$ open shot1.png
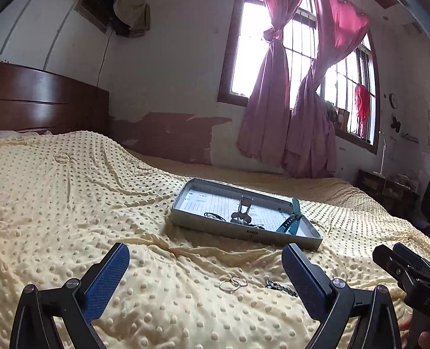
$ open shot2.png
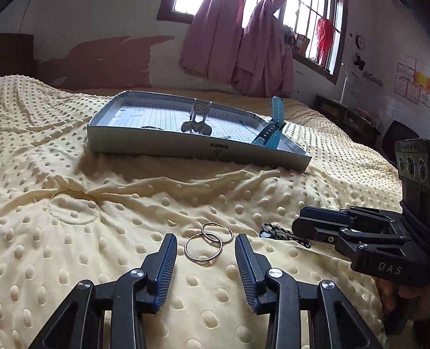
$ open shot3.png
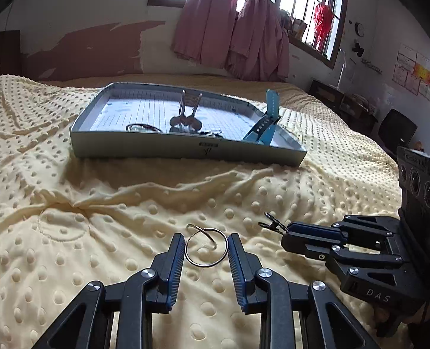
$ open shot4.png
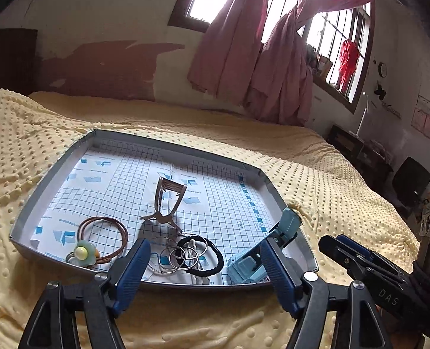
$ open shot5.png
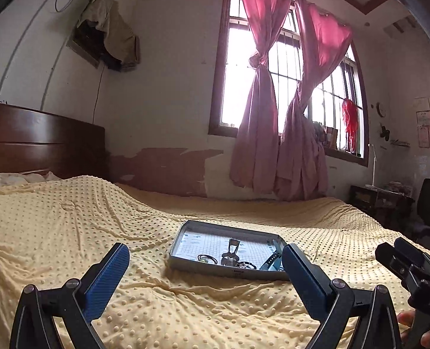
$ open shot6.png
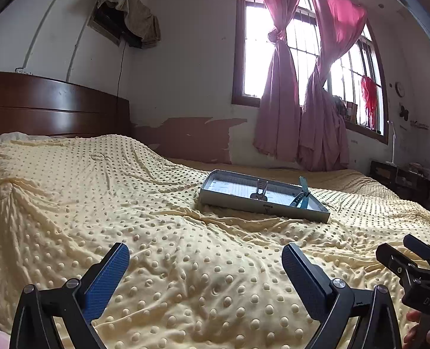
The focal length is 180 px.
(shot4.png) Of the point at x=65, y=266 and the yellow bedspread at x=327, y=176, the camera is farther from the yellow bedspread at x=327, y=176.
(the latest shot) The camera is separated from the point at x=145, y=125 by 1421 mm.
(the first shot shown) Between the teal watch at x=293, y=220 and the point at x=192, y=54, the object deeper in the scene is the point at x=192, y=54.
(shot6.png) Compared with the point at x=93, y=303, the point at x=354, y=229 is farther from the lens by 275 mm.
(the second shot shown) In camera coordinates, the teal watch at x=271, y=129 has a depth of 266 mm.
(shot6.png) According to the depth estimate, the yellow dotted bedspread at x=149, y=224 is 291 mm from the camera.
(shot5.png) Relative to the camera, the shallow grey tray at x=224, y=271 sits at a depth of 375 mm.
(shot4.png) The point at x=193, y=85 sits 980 mm from the camera.
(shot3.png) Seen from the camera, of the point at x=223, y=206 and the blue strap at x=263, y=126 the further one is the blue strap at x=263, y=126.
